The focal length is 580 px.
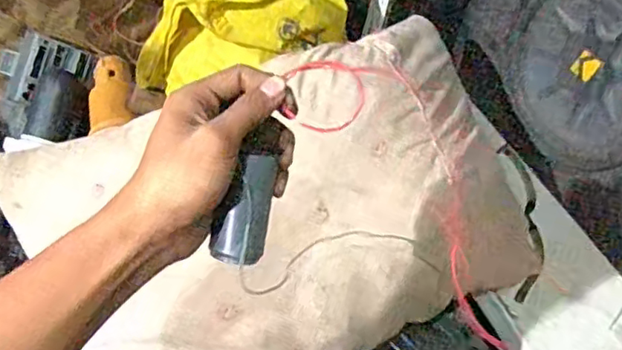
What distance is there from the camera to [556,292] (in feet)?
2.564

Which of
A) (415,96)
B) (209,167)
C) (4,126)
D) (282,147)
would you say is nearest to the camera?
(209,167)

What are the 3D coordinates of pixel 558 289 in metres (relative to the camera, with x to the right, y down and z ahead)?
(0.315, 0.149, 0.784)

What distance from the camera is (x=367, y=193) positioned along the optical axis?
61.1 cm

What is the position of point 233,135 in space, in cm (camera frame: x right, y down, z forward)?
(-4.7, -2.3, 34.1)

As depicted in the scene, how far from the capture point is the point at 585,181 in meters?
0.835

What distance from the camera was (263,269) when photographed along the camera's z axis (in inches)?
22.54

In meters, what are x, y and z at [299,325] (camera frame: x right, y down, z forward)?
(-0.013, 0.156, 0.598)

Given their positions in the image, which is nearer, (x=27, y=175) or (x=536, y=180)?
(x=27, y=175)

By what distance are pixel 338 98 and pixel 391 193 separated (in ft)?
0.402

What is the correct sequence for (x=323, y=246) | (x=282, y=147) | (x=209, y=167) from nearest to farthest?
(x=209, y=167) → (x=282, y=147) → (x=323, y=246)

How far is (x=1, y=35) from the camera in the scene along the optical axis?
82.3 centimetres

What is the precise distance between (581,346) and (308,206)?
399 mm

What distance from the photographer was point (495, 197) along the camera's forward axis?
0.703 meters

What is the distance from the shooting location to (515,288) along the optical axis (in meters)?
0.761

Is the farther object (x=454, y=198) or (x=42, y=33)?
(x=42, y=33)

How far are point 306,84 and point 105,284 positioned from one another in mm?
388

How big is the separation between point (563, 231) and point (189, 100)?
25.68 inches

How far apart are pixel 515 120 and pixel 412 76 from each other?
0.264m

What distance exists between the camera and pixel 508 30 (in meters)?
0.854

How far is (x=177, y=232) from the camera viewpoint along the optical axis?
0.336 metres

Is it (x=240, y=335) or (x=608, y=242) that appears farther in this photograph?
(x=608, y=242)

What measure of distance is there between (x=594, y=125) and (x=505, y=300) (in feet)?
0.845
